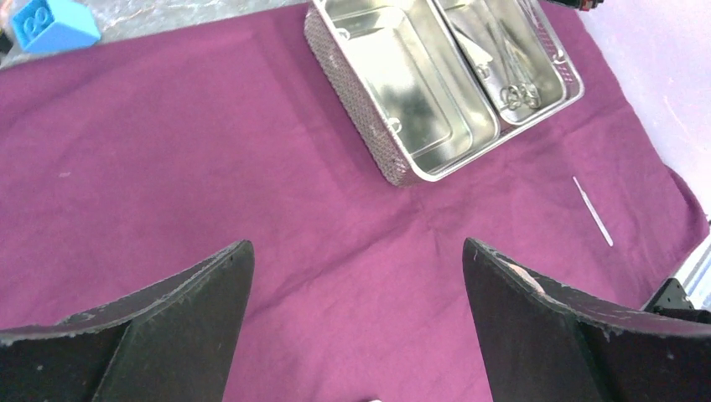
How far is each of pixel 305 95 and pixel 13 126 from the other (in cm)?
26.4

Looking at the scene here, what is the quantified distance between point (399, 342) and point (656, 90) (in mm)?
695

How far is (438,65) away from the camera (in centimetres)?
49.3

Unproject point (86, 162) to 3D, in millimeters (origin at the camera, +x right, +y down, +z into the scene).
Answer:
(-243, -35, 317)

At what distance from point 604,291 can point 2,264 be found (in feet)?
2.28

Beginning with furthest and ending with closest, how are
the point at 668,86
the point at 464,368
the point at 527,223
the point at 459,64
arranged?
the point at 668,86, the point at 527,223, the point at 459,64, the point at 464,368

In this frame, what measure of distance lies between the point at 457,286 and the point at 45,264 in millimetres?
402

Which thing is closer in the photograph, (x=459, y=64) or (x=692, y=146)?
(x=459, y=64)

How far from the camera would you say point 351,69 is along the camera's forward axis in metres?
0.37

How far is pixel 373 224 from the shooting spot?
1.354ft

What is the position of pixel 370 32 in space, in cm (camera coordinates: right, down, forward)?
(1.1, -22.1, 46.9)

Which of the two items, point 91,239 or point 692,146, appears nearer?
point 91,239

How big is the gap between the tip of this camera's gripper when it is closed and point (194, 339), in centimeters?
7.1

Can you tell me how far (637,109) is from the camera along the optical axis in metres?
0.70

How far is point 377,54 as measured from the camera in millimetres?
465

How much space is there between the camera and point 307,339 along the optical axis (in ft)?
1.16

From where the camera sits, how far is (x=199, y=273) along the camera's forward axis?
0.340 feet

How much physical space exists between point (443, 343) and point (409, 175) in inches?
7.71

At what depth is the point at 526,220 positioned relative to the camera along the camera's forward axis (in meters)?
0.51

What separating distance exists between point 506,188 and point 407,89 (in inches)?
7.75

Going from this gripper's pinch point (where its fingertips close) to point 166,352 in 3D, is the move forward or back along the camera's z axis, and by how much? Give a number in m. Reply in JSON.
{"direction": "back", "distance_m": 0.068}

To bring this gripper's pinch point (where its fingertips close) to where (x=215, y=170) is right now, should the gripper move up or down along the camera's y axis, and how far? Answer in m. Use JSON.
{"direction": "up", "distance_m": 0.050}

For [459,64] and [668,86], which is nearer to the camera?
[459,64]

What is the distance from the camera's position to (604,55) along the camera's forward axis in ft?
2.30

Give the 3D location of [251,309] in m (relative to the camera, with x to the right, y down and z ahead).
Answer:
(-0.104, 0.102, 0.342)

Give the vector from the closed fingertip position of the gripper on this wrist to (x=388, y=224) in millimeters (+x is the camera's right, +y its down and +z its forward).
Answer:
(33, 8, 271)

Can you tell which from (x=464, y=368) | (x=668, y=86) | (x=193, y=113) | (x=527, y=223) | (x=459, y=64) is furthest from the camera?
(x=668, y=86)
